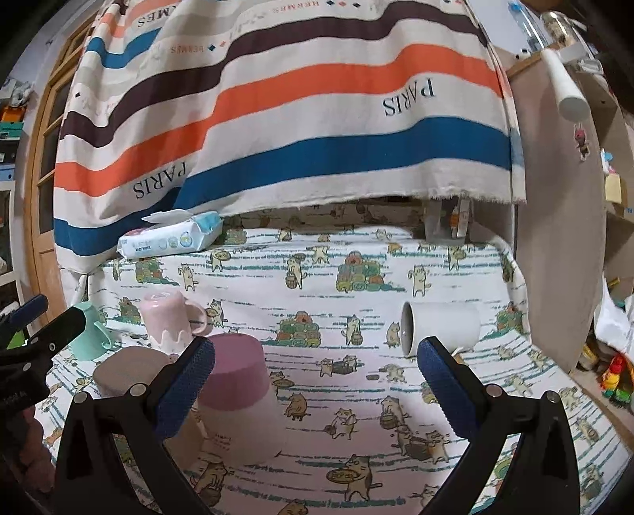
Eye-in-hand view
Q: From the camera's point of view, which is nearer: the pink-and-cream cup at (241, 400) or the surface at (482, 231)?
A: The pink-and-cream cup at (241, 400).
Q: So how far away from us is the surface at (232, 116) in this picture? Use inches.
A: 13.8 inches.
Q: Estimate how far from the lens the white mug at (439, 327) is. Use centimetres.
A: 29.1 centimetres.
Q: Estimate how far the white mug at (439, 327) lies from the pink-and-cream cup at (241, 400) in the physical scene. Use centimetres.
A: 26.0 centimetres.
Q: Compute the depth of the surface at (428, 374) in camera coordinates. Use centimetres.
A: 9.3 centimetres.
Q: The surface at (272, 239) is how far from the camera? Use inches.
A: 17.6 inches.
